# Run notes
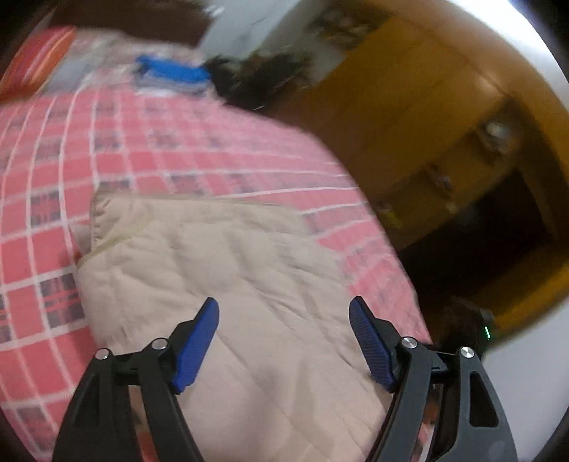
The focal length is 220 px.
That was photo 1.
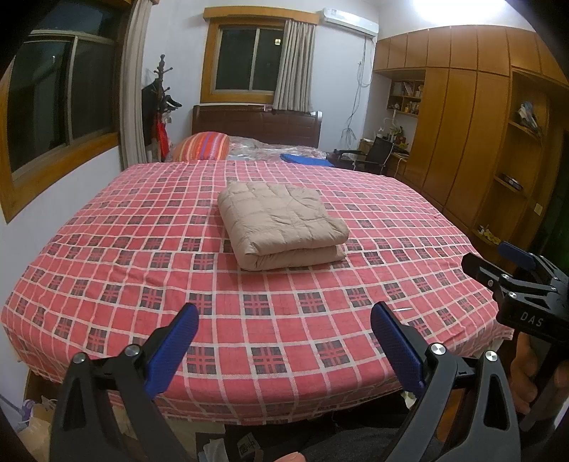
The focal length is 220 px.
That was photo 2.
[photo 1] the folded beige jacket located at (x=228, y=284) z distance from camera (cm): 20.7
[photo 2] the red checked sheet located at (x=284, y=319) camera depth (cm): 32.8
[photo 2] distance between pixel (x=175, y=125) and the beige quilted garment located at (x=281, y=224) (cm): 295.6
